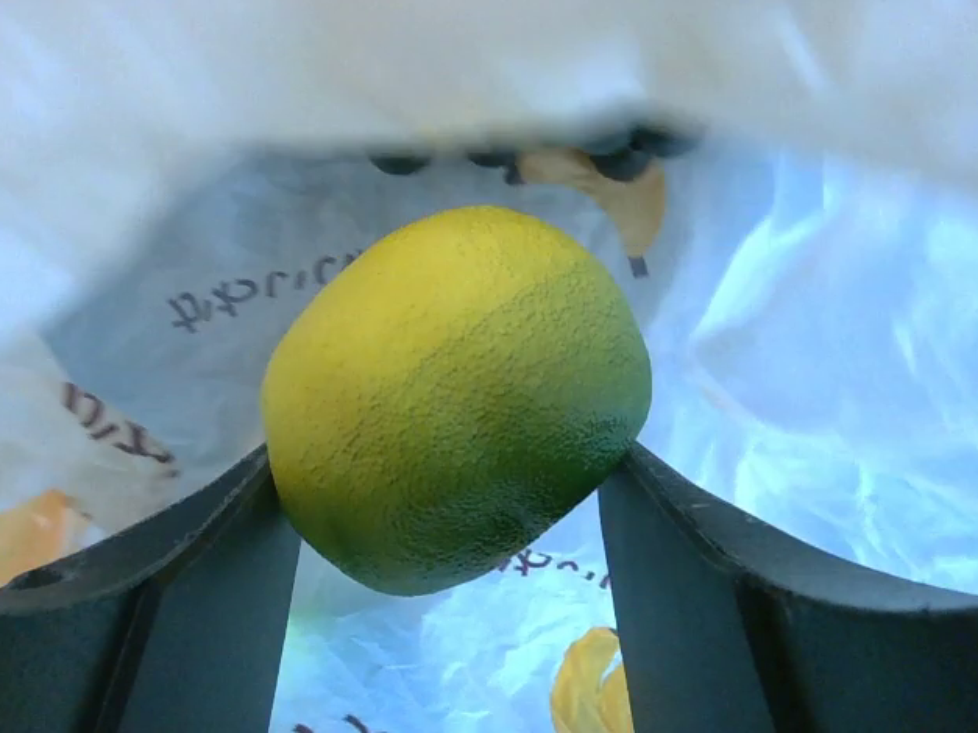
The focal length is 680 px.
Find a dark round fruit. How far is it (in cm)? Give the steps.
Pixel: (624, 164)
Endpoints: (595, 166), (648, 166)
Apparent size = 648 - 595 = 53 px
Actual size ~ 1.6 cm
Depth = focal length * actual size / apparent size = 680 * 1.6 / 53 = 20.5 cm
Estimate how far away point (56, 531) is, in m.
0.177
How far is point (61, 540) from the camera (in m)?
0.177
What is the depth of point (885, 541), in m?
0.250
